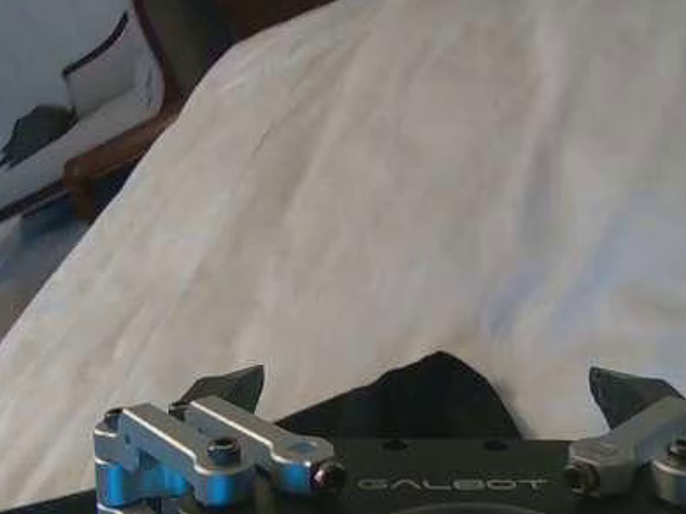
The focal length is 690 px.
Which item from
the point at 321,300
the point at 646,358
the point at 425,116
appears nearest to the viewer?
the point at 646,358

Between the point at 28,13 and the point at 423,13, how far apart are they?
3.349 metres

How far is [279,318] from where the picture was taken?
0.565 metres

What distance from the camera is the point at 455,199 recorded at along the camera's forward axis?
0.558 m

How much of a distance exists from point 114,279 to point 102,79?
10.614ft

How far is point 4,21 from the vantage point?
3.752 meters

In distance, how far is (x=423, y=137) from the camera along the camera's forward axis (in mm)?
677

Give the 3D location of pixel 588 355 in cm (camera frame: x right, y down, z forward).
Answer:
(13.8, 5.5, 37.8)

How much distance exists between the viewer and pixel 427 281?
499mm

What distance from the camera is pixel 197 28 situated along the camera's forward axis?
10.352 feet

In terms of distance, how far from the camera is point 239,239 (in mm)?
721

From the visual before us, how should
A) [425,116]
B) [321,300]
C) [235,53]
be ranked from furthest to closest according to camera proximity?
1. [235,53]
2. [425,116]
3. [321,300]

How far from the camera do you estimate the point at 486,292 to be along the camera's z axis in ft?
1.511

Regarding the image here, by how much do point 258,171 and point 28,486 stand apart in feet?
1.373

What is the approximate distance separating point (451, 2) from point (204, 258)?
0.554 meters

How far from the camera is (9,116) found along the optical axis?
161.38 inches

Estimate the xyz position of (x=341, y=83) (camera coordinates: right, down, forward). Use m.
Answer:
(-0.002, -0.247, 0.966)

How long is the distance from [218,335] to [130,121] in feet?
9.194

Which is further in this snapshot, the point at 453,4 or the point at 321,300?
the point at 453,4

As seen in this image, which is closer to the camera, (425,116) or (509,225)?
(509,225)

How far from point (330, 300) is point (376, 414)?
153mm

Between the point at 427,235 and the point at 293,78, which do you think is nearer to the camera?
the point at 427,235

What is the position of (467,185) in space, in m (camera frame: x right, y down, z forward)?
(0.104, -0.060, 0.565)
